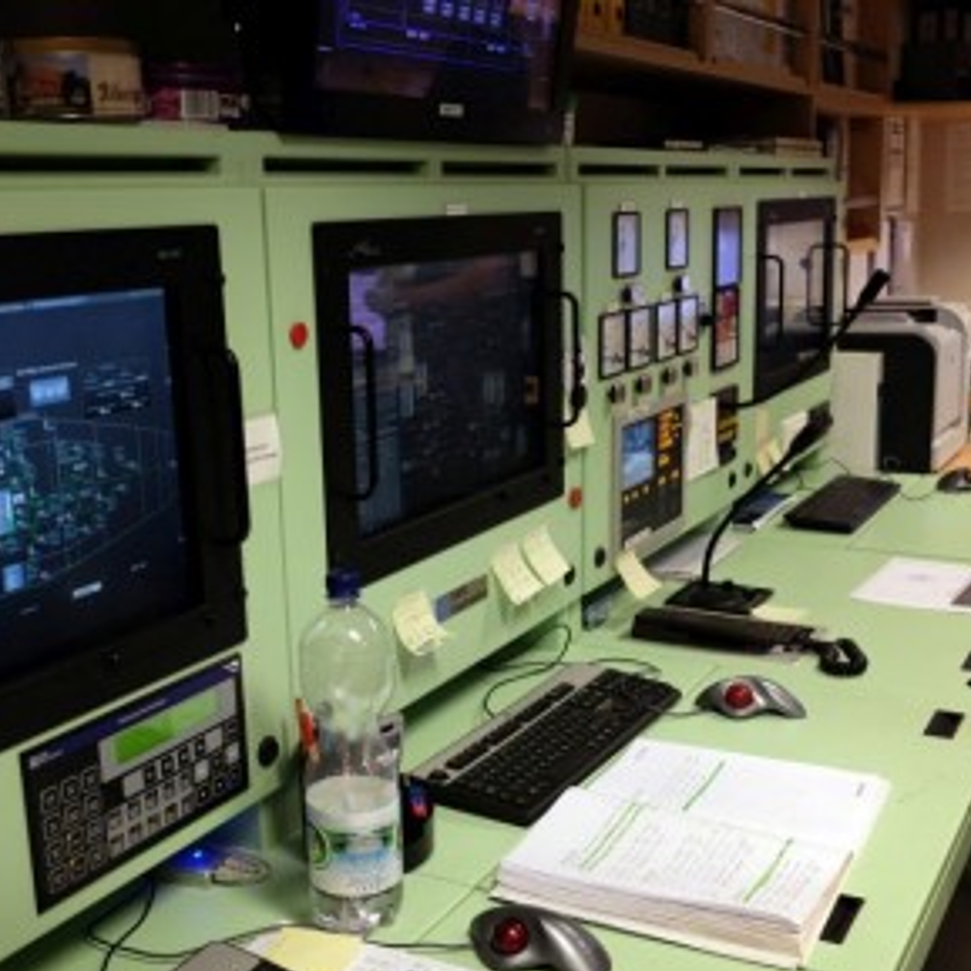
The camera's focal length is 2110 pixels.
Prompt: how much behind the plastic water bottle near (351, 764) is the gooseneck microphone near (794, 448)
Response: about 0.76 meters

Prompt: Checking: how far is the printer from my camera right now?
Response: about 3.39 meters

Prompt: Which one is less deep in the scene, the black keyboard near (545, 744) or point (162, 687)?
Response: point (162, 687)

Prompt: As seen in the photo, which lies farther from the camera: point (448, 381) or the paper document near (700, 848)?
Response: point (448, 381)

Prompt: Tell me if point (324, 377) is beyond 1.2 meters from the camera. Reply YES or NO.
Response: YES

